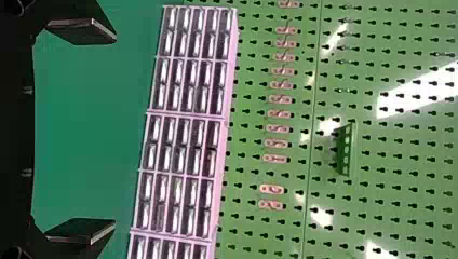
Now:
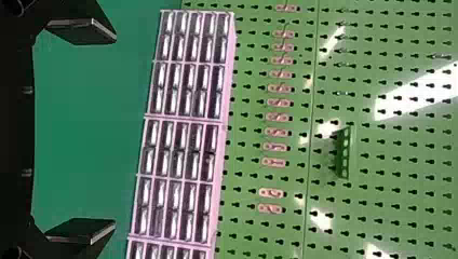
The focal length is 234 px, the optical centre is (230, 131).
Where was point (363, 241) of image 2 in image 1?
[363, 237]
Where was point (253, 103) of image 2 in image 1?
[255, 99]
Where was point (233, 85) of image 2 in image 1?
[235, 82]
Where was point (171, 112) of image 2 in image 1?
[173, 108]
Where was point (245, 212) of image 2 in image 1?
[246, 207]
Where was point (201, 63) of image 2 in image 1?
[203, 59]
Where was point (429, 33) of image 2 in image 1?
[433, 31]
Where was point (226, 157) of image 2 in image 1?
[227, 153]
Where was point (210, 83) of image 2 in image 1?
[212, 79]
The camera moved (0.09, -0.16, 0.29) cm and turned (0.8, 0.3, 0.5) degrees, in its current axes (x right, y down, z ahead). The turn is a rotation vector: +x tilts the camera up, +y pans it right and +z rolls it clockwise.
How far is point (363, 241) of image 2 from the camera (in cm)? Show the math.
Match in image 1: (363, 237)
Lens distortion: small
With the camera's turn undone = (363, 237) rotated by (-0.8, -0.3, -0.5) degrees = (363, 239)
Disparity in y = 239 − 241 = -2 px, too small to triangulate
Depth ≈ 67.6 cm
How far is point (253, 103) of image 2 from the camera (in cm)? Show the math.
Match in image 1: (255, 99)
Lens distortion: small
With the camera's turn undone = (255, 99) rotated by (-0.8, -0.3, -0.5) degrees = (253, 102)
Disparity in y = 102 − 103 = -1 px, too small to triangulate
Depth ≈ 73.7 cm
